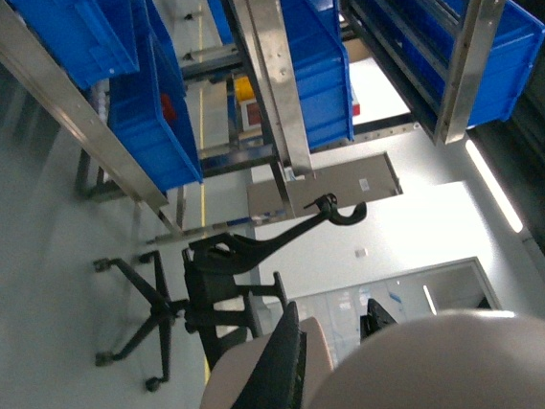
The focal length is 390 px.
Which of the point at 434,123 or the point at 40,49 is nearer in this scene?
the point at 40,49

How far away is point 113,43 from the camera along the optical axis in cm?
104.0

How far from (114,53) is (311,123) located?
23.88 inches

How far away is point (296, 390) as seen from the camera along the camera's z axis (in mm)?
77

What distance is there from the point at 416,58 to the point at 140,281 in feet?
4.775

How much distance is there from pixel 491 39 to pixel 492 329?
123.3 centimetres

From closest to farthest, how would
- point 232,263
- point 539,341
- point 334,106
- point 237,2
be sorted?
point 539,341 < point 237,2 < point 334,106 < point 232,263

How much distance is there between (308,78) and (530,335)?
1144mm

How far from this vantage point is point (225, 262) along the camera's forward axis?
5.146ft

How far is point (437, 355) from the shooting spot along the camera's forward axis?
6.3 centimetres

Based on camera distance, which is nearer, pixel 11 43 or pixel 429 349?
pixel 429 349

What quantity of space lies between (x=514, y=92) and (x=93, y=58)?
1291mm

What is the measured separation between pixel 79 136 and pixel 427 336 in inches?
50.68

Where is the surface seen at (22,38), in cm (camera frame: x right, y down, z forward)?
(-57.2, -38.1, 92.8)

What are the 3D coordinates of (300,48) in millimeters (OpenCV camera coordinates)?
(82, -453, 1130)

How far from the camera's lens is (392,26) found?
5.212ft

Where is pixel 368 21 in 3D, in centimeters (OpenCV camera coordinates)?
(43.0, -81.9, 172.9)

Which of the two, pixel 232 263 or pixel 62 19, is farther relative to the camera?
pixel 232 263

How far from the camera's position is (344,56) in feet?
3.534

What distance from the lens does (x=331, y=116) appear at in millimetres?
1271

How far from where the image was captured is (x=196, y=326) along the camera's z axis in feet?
5.039

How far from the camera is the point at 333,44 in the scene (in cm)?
111.3

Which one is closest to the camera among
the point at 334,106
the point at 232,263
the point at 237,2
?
the point at 237,2
